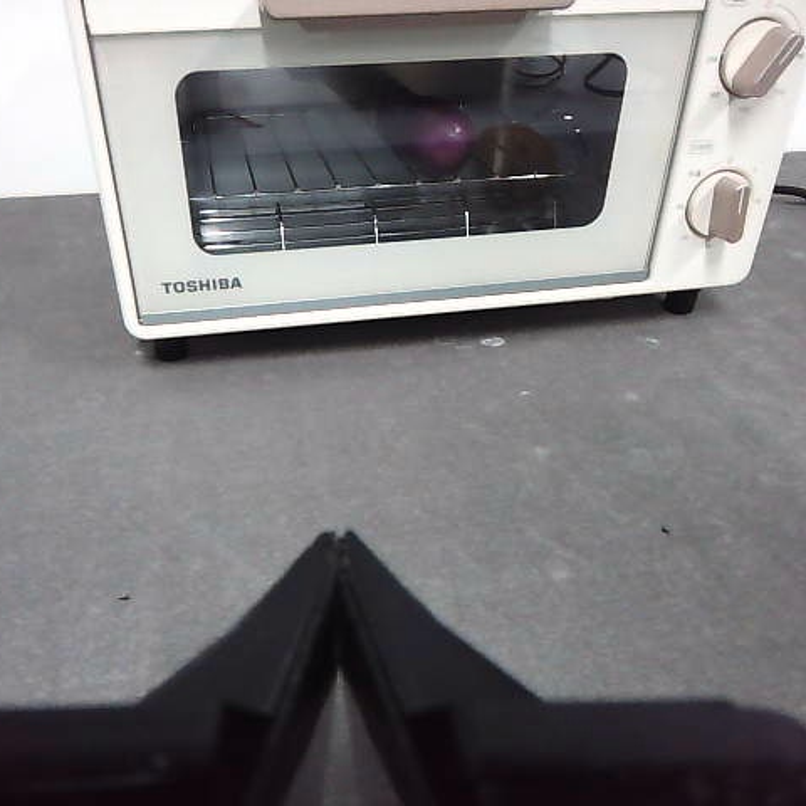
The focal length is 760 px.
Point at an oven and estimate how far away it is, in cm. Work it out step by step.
Location: (543, 177)
Endpoints: (98, 170), (776, 170)
Size in pixels = 776 − 98 = 678 px
Real size ≈ 35.6 cm
Distance = focal length × real size / size in pixels = 760 × 35.6 / 678 = 39.9 cm
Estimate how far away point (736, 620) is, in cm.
27.8
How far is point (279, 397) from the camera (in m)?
0.410
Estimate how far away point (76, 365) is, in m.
0.444
